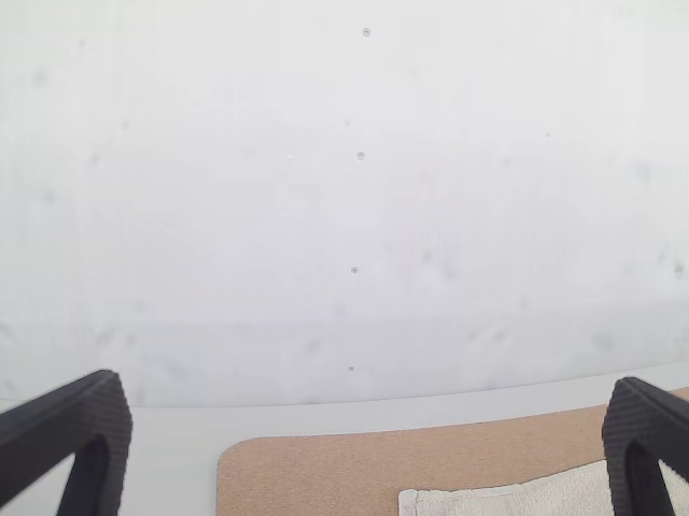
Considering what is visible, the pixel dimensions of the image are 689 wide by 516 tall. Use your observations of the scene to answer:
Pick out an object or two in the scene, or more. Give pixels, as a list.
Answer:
- towel (506,501)

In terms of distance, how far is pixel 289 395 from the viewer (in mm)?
814

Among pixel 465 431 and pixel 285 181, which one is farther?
pixel 285 181

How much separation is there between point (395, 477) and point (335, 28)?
0.496m

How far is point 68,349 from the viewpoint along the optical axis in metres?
0.737

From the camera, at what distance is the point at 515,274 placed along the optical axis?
2.624ft

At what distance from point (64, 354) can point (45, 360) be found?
3.8 cm

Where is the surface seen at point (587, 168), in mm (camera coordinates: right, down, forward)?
(297, -138, 759)

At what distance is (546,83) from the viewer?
2.320 ft

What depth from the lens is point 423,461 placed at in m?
0.440

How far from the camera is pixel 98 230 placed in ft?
2.255

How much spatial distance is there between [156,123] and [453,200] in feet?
1.261

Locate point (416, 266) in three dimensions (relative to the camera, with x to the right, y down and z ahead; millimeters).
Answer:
(58, -3, 772)

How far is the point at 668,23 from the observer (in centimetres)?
69.4

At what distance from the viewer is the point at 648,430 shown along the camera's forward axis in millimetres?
78

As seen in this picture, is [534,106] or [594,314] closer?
[534,106]

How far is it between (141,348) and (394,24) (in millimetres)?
537

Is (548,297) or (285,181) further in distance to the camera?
(548,297)
